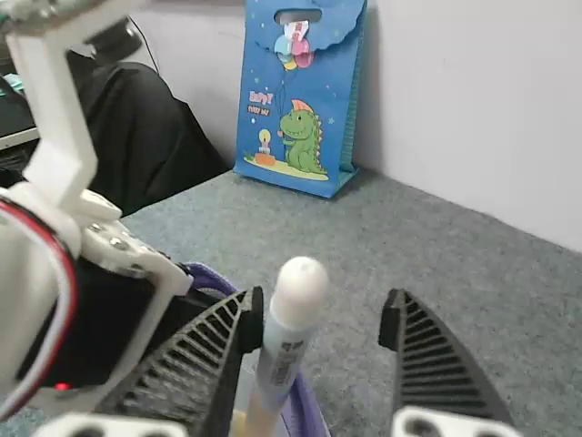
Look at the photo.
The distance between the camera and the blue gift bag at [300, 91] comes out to 21.8 inches.
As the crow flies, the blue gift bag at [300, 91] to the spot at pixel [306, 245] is 8.3 inches.
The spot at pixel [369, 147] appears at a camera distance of 23.4 inches.
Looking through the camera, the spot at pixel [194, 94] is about 34.1 inches away.
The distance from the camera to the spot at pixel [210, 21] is 28.3 inches.
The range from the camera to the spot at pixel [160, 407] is 3.1 inches.
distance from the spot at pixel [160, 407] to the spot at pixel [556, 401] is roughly 13.2 inches
